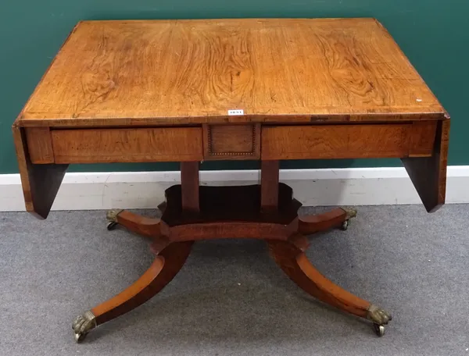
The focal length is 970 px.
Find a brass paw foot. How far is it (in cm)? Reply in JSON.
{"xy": [378, 318], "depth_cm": 267.0}
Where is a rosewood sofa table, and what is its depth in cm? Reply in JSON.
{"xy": [228, 121], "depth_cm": 224.9}
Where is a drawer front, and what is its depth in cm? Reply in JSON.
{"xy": [348, 141], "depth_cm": 230.5}
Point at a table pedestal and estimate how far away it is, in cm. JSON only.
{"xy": [230, 224], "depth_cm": 268.9}
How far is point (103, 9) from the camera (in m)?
2.878
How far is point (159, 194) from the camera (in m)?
3.201
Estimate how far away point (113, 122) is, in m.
2.243
